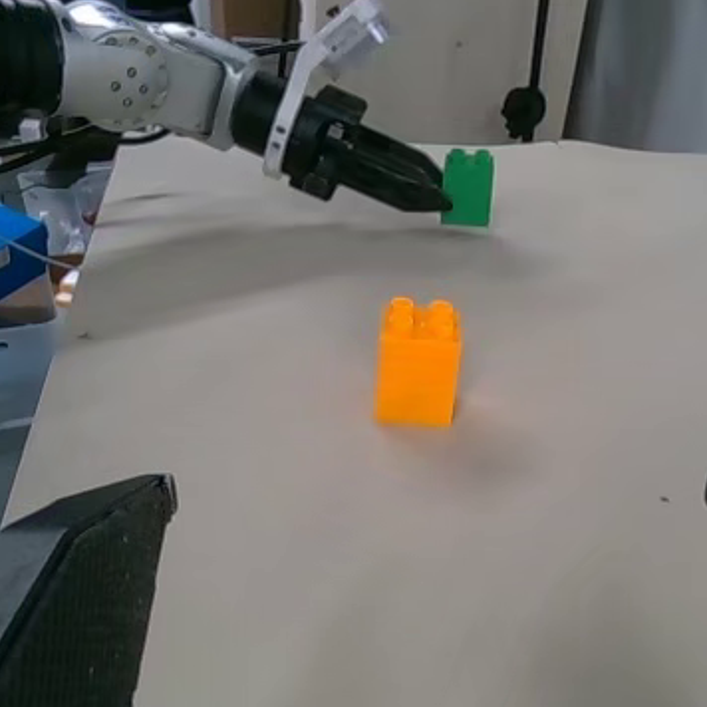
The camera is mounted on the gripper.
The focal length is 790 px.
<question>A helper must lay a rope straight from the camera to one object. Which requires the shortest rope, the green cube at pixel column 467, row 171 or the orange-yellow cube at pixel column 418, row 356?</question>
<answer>the orange-yellow cube</answer>
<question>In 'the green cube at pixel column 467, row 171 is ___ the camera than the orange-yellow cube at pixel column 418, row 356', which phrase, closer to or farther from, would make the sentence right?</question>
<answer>farther from</answer>
